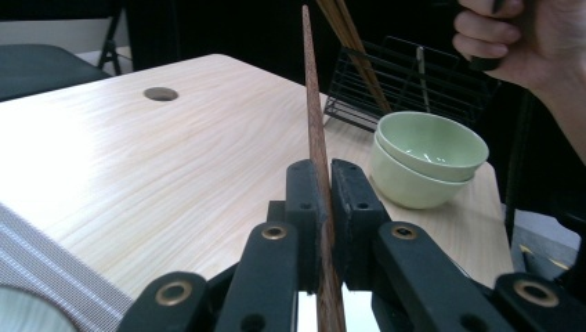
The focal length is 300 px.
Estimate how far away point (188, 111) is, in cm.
43.6
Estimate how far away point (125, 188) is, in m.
0.29
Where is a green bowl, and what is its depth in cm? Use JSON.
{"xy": [418, 191], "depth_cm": 32.7}
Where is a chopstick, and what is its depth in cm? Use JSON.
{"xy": [331, 305], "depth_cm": 7.7}
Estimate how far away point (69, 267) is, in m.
0.22
